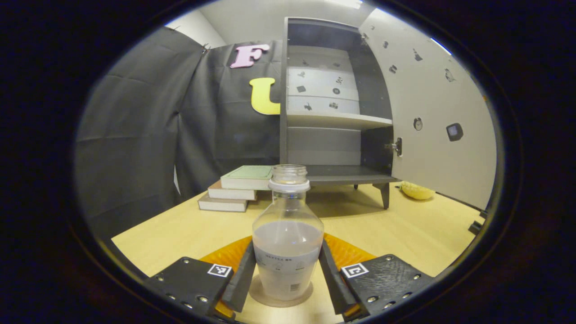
the point at (388, 203) depth (from camera): 41 centimetres
more remote of the point at (215, 97) and the point at (396, 130): The point at (215, 97)
line length the point at (388, 203) to the point at (239, 70): 128 centimetres
the point at (239, 70) range from camera: 83 centimetres
the point at (197, 118) vs the point at (309, 264) farther: The point at (197, 118)
camera-to-point at (271, 119) distance: 83 centimetres
3D dist the point at (197, 118) to the point at (309, 264): 107 centimetres
